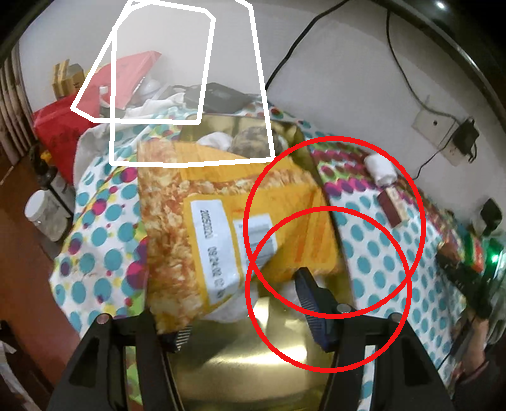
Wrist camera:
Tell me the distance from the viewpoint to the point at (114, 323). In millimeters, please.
63 mm
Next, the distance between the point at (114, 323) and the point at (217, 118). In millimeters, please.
250 mm
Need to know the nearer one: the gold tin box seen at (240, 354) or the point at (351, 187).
the gold tin box seen at (240, 354)
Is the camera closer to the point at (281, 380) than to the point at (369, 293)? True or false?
true
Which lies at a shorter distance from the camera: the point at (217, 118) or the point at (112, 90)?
the point at (217, 118)
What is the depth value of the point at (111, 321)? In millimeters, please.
60 mm
